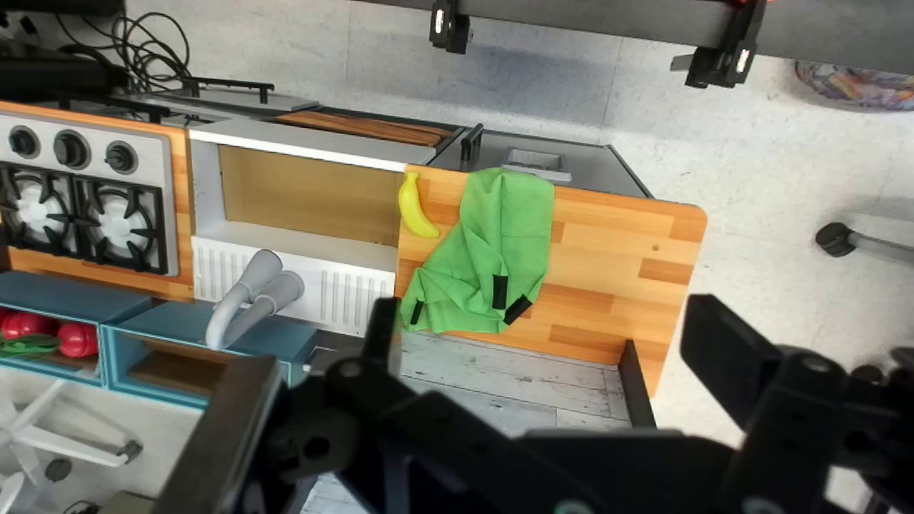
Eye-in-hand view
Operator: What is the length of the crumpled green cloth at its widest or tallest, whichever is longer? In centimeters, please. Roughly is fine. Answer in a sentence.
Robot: The longest visible dimension of the crumpled green cloth is 24 cm.
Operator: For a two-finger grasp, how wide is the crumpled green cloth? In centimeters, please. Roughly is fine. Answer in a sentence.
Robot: The width across the crumpled green cloth works out to 14 cm.
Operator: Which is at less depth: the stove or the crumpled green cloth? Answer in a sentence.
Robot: Of the stove and the crumpled green cloth, the shallower in depth is the crumpled green cloth.
